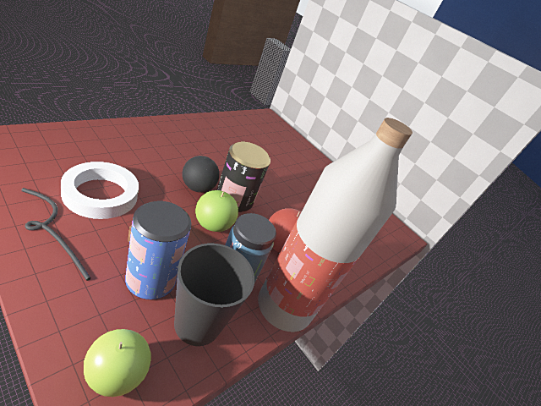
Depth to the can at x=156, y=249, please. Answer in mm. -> 395 mm.
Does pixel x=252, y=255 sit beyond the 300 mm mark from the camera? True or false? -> True.
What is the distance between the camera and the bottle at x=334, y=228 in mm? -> 374 mm.
